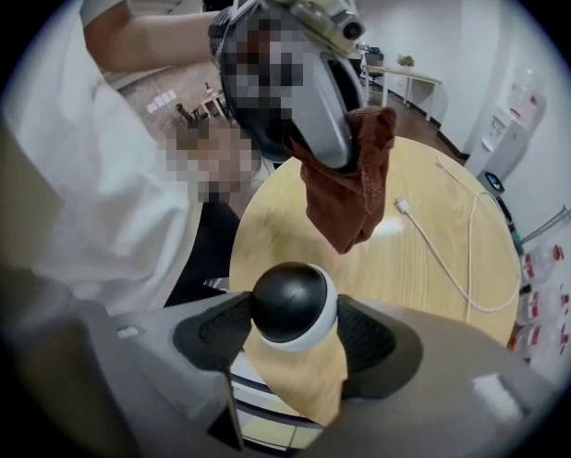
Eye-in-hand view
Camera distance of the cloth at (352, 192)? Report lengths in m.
0.09
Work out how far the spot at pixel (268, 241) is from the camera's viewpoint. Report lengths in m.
0.22
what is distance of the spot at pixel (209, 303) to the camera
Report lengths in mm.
83
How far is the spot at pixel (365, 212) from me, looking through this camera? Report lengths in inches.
4
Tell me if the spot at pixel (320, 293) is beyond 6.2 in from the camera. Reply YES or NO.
NO
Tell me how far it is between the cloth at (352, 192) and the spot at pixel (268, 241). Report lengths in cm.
15
